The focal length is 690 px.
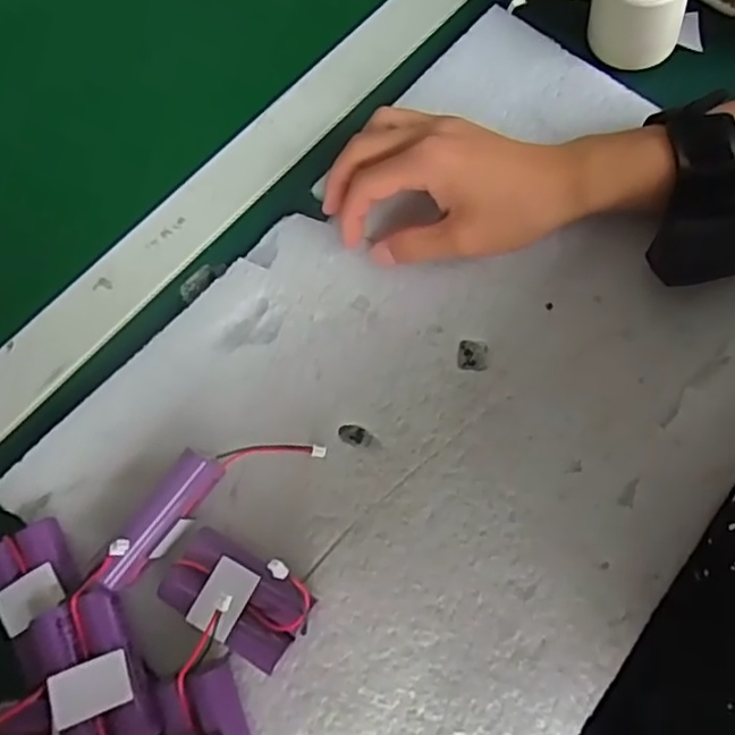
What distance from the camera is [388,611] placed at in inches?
13.59

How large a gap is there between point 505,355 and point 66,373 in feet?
0.784

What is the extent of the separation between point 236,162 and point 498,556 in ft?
0.883

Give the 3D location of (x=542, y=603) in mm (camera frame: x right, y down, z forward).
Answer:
(84, 110, 338)

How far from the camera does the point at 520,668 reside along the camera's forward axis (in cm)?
33.5

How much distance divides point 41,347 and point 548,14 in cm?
36.1

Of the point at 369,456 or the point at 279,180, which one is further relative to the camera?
the point at 279,180

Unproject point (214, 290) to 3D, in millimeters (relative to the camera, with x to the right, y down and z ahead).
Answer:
(-83, -44, 391)

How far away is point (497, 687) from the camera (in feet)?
1.098

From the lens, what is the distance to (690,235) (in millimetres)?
341

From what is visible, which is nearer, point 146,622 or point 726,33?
point 146,622

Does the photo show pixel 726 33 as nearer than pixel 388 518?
No

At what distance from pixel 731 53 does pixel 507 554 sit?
0.338 meters

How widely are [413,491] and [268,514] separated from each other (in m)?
0.073

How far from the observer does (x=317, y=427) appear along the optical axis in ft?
1.215

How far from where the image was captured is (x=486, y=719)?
1.090 ft

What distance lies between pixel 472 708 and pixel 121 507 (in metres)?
0.193

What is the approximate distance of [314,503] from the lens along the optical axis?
1.183ft

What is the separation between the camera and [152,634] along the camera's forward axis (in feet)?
1.158

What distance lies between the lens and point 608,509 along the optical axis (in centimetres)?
34.4

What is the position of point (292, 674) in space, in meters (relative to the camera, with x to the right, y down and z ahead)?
(-0.032, 0.137, 0.341)
